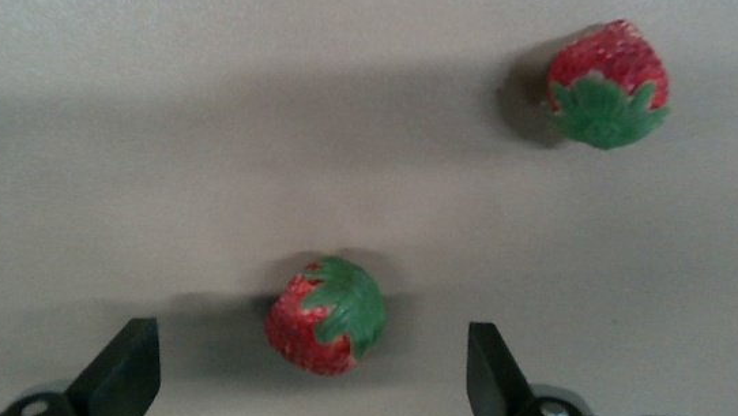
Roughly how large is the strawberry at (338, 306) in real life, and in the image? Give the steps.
Real span ~ 3.3 cm
Edge pixels: (288, 360), (368, 274)
Span in pixels = sqrt((368 - 288)**2 + (360 - 274)**2) = 117 px
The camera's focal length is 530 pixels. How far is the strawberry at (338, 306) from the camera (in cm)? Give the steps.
Depth = focal length * real span / span in pixels = 530 * 3.3 / 117 = 14.9 cm
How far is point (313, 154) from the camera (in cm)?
15.6
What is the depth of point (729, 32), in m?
0.158
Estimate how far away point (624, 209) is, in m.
0.169
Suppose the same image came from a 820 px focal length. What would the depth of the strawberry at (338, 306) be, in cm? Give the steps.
Depth = focal length * real span / span in pixels = 820 * 3.3 / 117 = 23.1 cm
